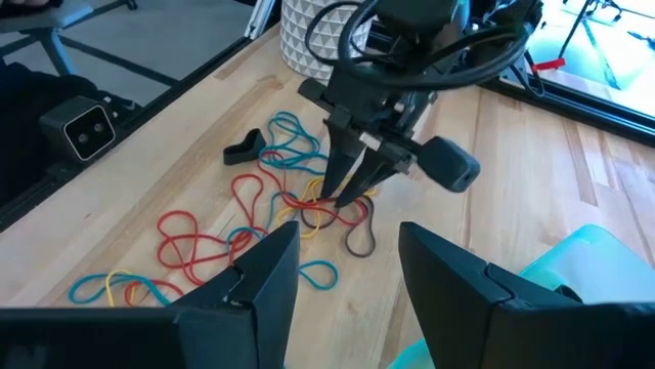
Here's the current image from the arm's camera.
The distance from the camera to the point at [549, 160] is 46.2cm.
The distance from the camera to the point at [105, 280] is 25.7cm.
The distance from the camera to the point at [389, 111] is 25.7cm.
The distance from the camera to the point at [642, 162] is 49.8cm.
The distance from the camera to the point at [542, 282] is 32.3cm.
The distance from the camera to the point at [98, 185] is 31.2cm.
